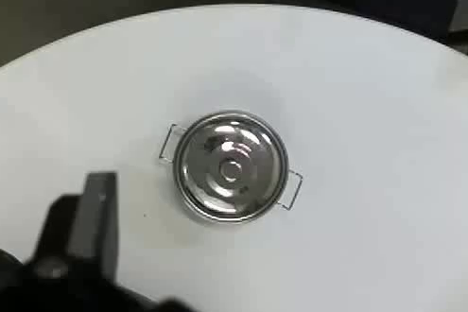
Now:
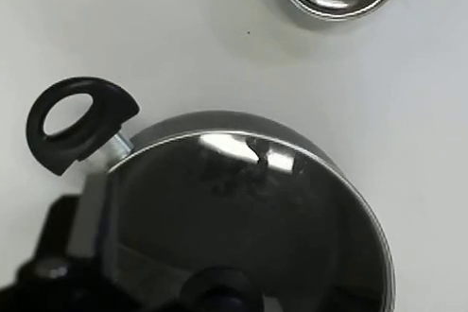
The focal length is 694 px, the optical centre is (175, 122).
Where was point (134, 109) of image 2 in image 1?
hidden
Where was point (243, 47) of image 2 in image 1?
[138, 228]
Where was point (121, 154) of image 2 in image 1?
out of view
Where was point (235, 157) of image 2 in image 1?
out of view
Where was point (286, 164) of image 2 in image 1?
out of view
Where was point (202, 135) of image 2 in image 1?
out of view
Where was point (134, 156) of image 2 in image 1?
out of view
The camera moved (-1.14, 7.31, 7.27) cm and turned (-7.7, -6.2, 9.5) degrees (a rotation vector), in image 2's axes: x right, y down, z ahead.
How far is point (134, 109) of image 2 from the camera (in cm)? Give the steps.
In image 1: hidden, so can't triangulate
Depth by eye ~ 49.7 cm
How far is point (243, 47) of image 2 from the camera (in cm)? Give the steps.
In image 1: (138, 228)
Lens distortion: small
With the camera's turn undone = (138, 228) rotated by (7.7, 6.2, -9.5) degrees = (223, 133)
Parallax in y = 133 - 47 = 86 px
Pixels from centre = 133 - 122 = 11 px
Depth = (focal length * move down - pixels from centre * move ahead) / parallax = (694 * 7.31 - 11 * 7.27) / 86 = (5073.14 - 79.97) / 86 = 4993.17 / 86 = 58.1 cm
